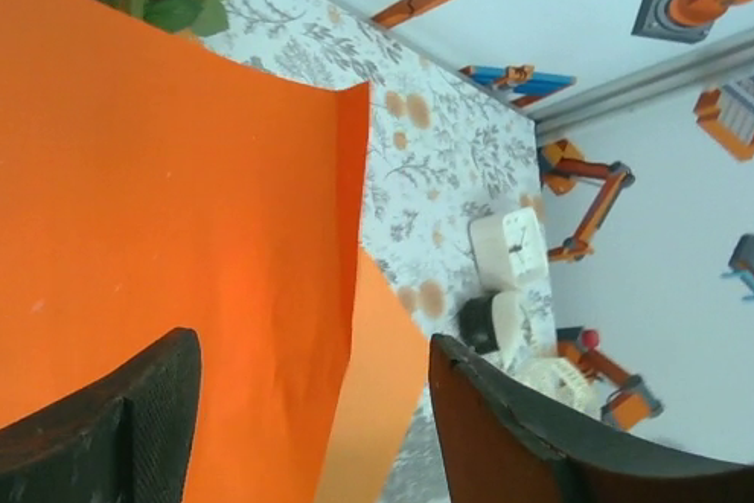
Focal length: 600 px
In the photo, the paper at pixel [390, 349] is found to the right of the gripper.
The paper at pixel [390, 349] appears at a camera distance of 54 centimetres.
